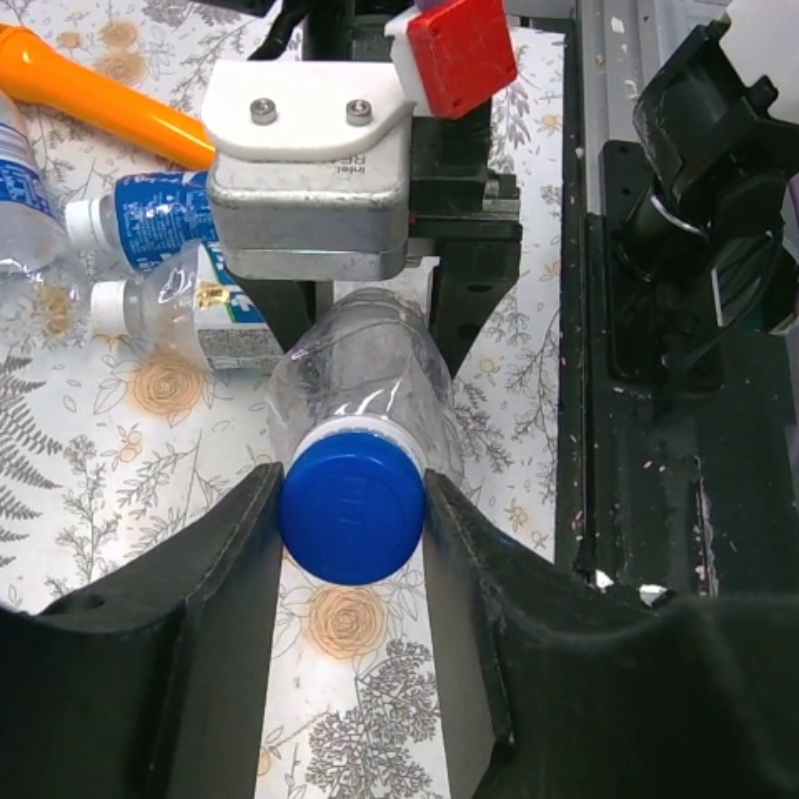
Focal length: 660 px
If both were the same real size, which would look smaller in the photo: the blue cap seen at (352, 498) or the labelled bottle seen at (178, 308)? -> the labelled bottle
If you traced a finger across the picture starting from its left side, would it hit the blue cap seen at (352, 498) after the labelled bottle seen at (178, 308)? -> yes
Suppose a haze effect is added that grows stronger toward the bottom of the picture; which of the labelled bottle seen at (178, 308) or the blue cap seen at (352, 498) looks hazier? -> the blue cap
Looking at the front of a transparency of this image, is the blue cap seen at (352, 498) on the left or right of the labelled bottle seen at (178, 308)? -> right
